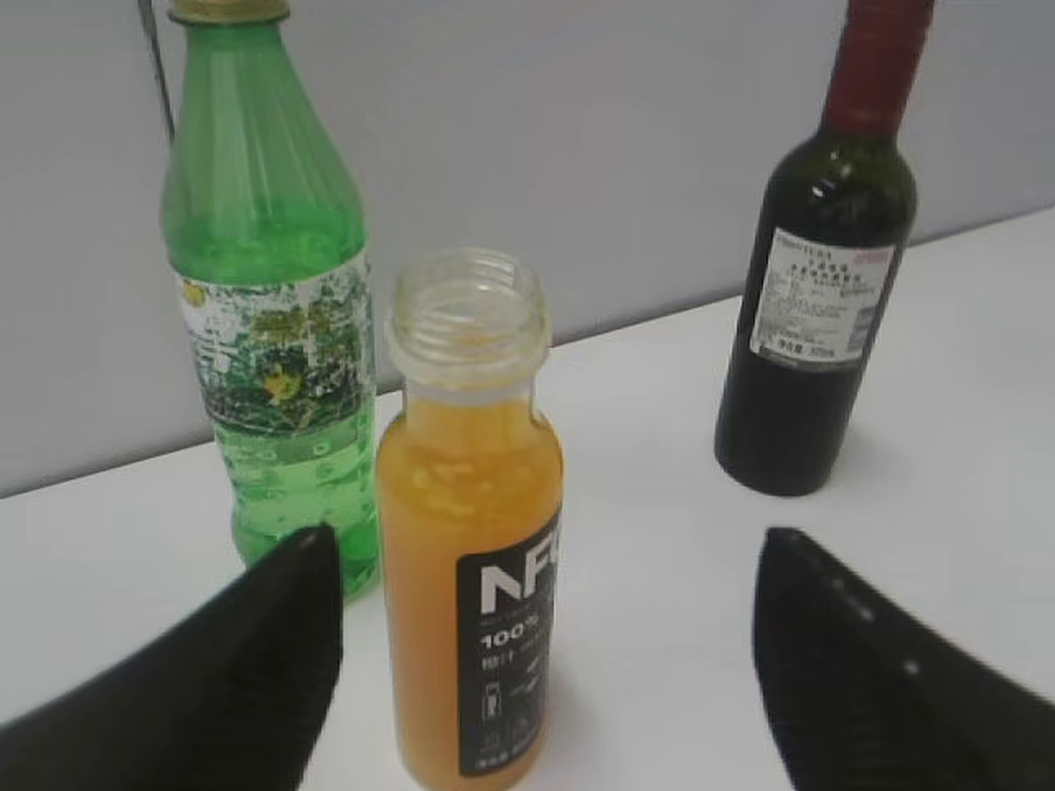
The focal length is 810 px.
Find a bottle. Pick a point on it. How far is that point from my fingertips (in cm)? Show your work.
Where the fingertips would meet: at (548, 591), depth ≈ 12.0 cm
Bottle: at (841, 193), depth ≈ 32.4 cm
Ahead = object depth − fingertip depth = 32.4 − 12.0 = 20.4 cm
Right of the fingertips ≈ 12.0 cm
Down from the fingertips ≈ -10.4 cm
Distance = √(ahead² + right² + down²) = √(20.4² + 12.0² + (-10.4)²) = 25.9 cm
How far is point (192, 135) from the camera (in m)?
0.233
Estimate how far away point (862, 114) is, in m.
0.318
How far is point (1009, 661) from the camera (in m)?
0.326
